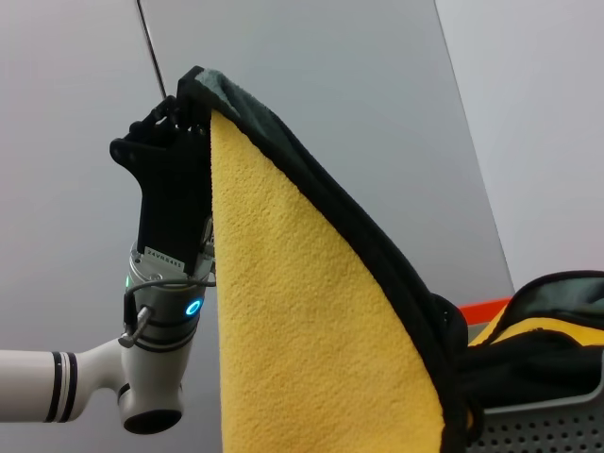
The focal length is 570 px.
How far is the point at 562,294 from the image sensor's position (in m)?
0.620

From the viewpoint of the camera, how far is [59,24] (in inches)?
28.56

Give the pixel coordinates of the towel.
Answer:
(303, 339)

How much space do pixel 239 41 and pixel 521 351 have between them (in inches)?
20.72

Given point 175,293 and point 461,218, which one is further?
point 461,218

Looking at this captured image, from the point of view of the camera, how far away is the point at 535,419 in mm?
424

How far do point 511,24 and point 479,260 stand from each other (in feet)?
1.006

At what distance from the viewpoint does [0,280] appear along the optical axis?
0.692 metres

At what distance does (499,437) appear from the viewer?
0.437 m

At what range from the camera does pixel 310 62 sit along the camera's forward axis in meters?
0.770

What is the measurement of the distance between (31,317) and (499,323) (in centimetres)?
55.0

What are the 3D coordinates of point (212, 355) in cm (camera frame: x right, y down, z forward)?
(-12.1, 16.1, 72.5)

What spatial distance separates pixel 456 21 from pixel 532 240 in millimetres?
309

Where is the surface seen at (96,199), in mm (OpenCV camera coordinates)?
(-263, -36, 716)

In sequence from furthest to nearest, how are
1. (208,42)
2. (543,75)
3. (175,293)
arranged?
(208,42) → (543,75) → (175,293)

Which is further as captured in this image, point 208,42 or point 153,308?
point 208,42

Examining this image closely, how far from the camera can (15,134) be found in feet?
2.321

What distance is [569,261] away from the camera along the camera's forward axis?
0.693 metres
